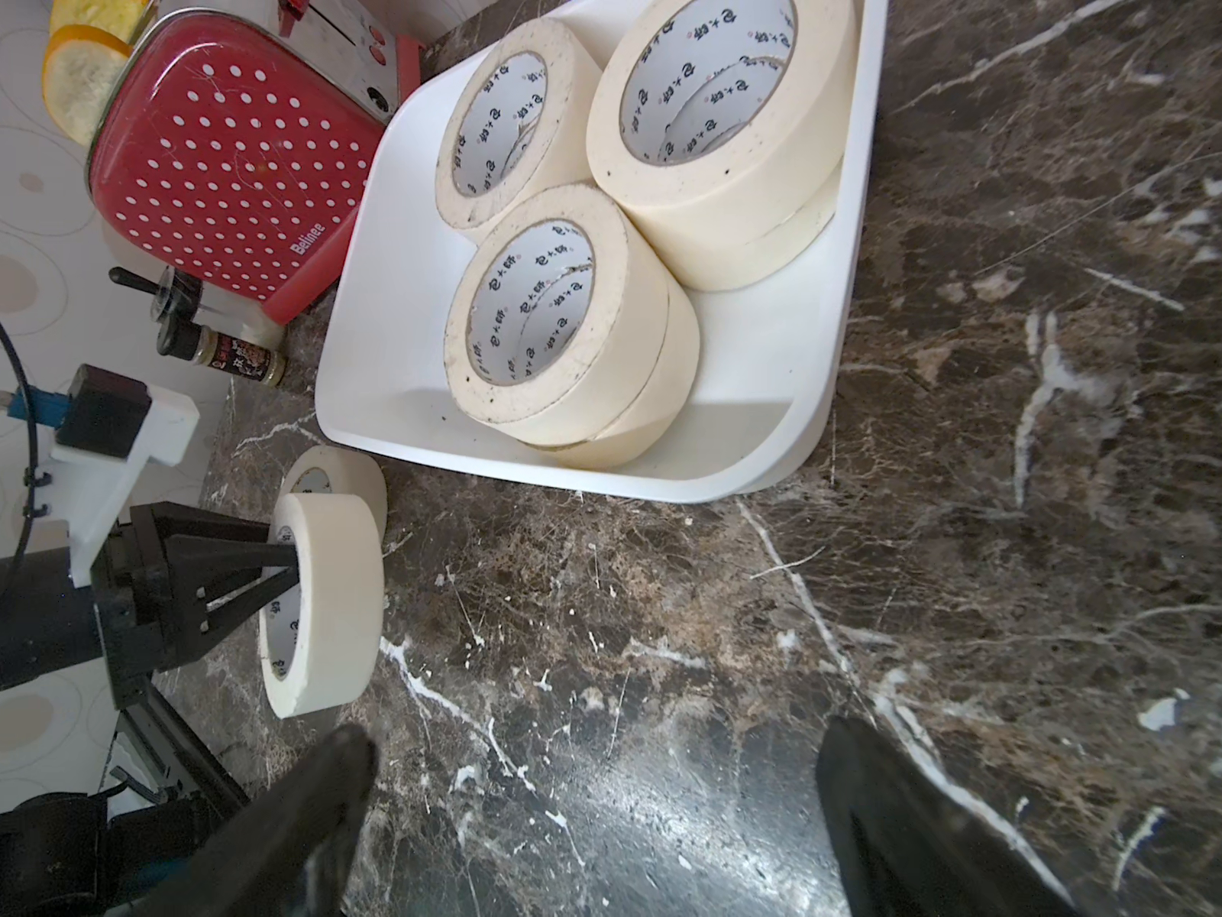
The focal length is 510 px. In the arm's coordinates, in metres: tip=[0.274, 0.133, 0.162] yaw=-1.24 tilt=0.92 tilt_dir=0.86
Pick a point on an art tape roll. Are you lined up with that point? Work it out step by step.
Art tape roll: at (320, 625)
Where the gripper would land if it went straight down: (805, 679)
Gap right in the picture ~ -0.216 m
Gap up in the picture ~ 0.018 m
Picture right, in the arm's axes = (cos(yaw), sin(yaw)) = (cos(-1.24), sin(-1.24)) = (0.325, -0.946)
Picture up, in the arm's axes = (-sin(yaw), cos(yaw)) = (0.946, 0.325)
Move = gap right * picture right + gap up * picture up = -0.216 * (0.325, -0.946) + 0.018 * (0.946, 0.325) = (-0.053, 0.210) m
Target = tip + move = (0.274, 0.133) + (-0.053, 0.210) = (0.221, 0.343) m
Length of the move = sqrt((-0.053)**2 + 0.210**2) = 0.217 m
Lined up (within 0.02 m)? 0.217 >= 0.02, so no
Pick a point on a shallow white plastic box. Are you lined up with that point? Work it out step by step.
Shallow white plastic box: at (386, 393)
Where the gripper would land if it went straight down: (805, 679)
Gap right in the picture ~ -0.289 m
Gap up in the picture ~ 0.180 m
Picture right, in the arm's axes = (cos(yaw), sin(yaw)) = (cos(-1.24), sin(-1.24)) = (0.325, -0.946)
Picture up, in the arm's axes = (-sin(yaw), cos(yaw)) = (0.946, 0.325)
Move = gap right * picture right + gap up * picture up = -0.289 * (0.325, -0.946) + 0.180 * (0.946, 0.325) = (0.076, 0.332) m
Target = tip + move = (0.274, 0.133) + (0.076, 0.332) = (0.350, 0.465) m
Length of the move = sqrt(0.076**2 + 0.332**2) = 0.341 m
Lined up (within 0.02 m)? 0.341 >= 0.02, so no
